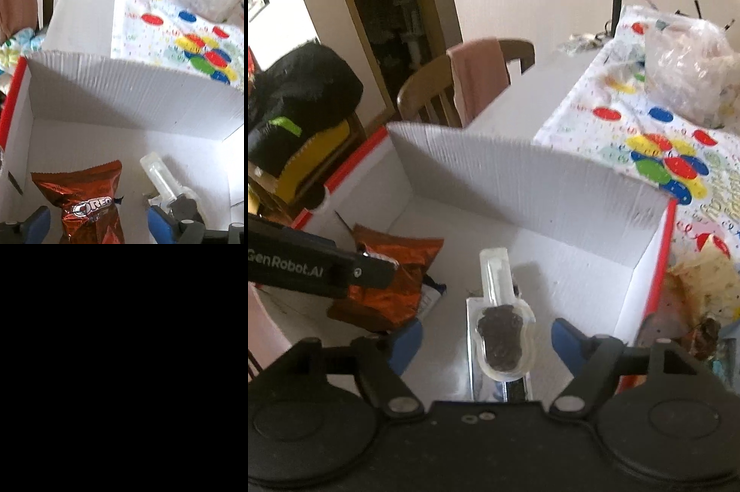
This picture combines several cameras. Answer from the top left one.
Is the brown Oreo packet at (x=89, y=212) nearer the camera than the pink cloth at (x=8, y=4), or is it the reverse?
brown Oreo packet

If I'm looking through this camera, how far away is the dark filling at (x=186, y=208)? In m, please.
0.230

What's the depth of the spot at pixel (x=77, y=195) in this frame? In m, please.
0.175

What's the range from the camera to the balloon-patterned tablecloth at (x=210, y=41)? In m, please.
0.469

